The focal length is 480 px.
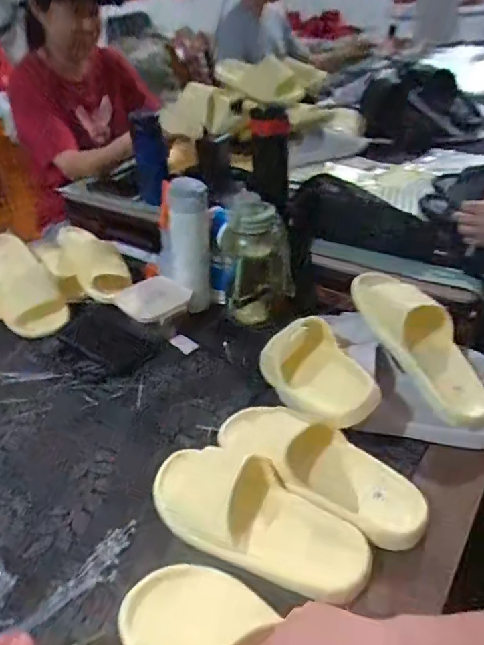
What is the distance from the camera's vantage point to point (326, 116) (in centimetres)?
118.2

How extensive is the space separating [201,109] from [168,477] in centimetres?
90.1

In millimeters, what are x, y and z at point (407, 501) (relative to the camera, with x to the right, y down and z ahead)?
(176, 190, 507)

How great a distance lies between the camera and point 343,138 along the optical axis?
1.04m

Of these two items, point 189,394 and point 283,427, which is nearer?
point 283,427

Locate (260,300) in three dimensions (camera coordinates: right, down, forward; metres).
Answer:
(0.032, -0.038, 0.833)

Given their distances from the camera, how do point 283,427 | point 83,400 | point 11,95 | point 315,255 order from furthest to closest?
point 11,95
point 315,255
point 83,400
point 283,427

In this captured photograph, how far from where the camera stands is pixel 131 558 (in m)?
0.49

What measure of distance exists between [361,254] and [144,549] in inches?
20.77

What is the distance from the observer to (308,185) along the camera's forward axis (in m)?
0.83

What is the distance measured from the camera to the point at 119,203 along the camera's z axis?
3.545ft

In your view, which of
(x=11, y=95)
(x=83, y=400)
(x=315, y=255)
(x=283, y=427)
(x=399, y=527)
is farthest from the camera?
(x=11, y=95)

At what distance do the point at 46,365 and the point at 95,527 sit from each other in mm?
328

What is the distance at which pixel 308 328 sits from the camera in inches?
27.19

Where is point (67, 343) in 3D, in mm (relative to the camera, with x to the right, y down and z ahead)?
(-294, 35, 804)

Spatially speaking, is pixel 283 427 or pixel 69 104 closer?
pixel 283 427

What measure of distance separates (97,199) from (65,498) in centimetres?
73.1

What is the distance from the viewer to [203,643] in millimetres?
447

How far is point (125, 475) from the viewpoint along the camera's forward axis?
0.59 meters

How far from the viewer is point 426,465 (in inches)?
22.51

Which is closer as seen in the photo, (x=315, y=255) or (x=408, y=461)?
(x=408, y=461)

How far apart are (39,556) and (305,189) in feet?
2.12

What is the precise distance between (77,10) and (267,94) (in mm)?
540
